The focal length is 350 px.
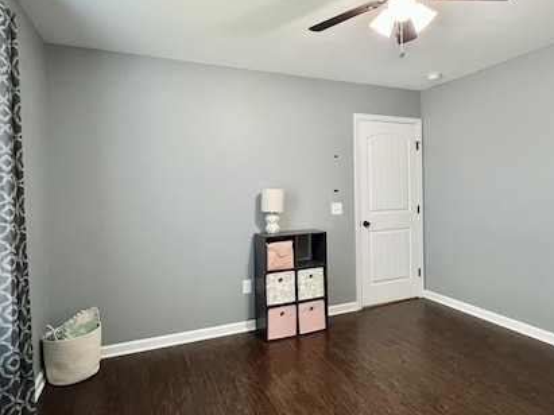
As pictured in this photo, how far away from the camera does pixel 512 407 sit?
7.13 feet

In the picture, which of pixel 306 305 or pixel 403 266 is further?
pixel 403 266

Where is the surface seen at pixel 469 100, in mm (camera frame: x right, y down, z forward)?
(2011, -1122, 3542)

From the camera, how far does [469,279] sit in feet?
12.0

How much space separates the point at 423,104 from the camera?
413 cm

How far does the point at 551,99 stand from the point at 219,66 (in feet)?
9.48

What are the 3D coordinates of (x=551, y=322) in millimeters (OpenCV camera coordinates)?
(2326, 961, 2950)

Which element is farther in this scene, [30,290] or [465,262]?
[465,262]

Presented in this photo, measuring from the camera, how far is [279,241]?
3270 millimetres

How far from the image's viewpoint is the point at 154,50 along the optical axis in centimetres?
292

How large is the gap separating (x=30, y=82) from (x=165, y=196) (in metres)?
1.24

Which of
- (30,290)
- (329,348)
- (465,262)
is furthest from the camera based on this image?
(465,262)

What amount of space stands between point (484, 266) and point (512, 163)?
3.45 ft

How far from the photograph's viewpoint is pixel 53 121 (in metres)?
2.81

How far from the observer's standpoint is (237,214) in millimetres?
3393

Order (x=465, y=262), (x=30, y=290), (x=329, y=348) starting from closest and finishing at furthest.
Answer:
(x=30, y=290) → (x=329, y=348) → (x=465, y=262)

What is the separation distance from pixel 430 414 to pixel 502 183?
2220 millimetres

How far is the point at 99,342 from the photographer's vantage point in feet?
9.05

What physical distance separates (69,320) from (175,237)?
99 centimetres

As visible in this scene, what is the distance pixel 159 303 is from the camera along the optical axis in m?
3.16

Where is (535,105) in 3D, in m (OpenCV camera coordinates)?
(2.25, -0.89, 2.93)

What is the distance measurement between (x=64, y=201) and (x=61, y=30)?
4.17ft

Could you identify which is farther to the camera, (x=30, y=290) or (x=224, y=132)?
(x=224, y=132)
